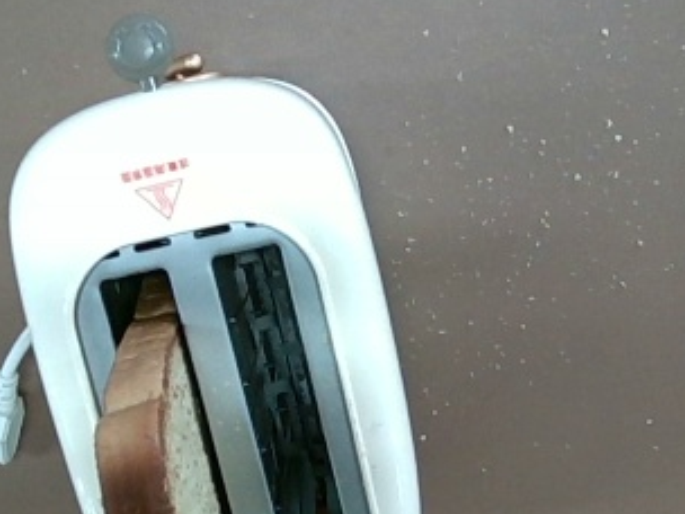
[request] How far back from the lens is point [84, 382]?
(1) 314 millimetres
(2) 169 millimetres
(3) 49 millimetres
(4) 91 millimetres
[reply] 1
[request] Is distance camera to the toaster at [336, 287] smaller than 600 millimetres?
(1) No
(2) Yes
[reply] 2
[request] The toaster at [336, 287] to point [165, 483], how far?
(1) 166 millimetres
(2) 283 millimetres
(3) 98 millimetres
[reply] 3
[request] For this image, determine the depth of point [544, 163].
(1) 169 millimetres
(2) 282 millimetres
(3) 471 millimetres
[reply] 3
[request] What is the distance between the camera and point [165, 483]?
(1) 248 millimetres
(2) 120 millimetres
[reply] 1
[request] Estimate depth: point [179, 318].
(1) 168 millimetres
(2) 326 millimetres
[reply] 2
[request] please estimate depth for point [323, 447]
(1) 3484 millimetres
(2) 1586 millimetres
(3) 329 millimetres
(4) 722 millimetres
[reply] 3
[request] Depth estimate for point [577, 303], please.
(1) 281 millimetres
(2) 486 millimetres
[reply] 2
